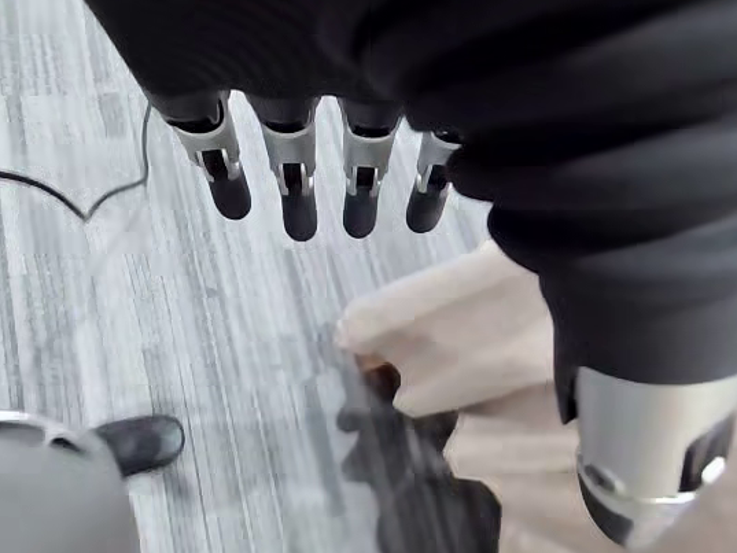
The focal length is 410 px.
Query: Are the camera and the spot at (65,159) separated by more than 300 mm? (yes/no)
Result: Yes.
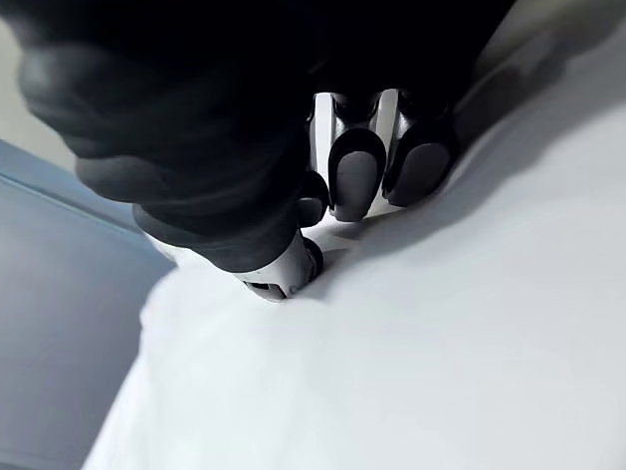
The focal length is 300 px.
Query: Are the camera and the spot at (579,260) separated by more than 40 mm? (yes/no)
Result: Yes.
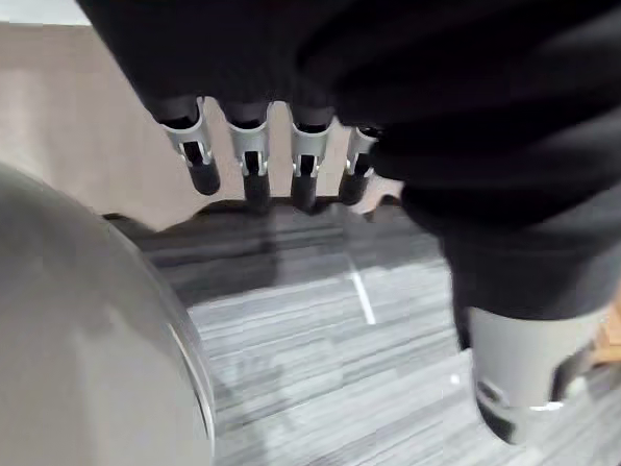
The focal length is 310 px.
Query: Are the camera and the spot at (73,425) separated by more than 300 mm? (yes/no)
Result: No.
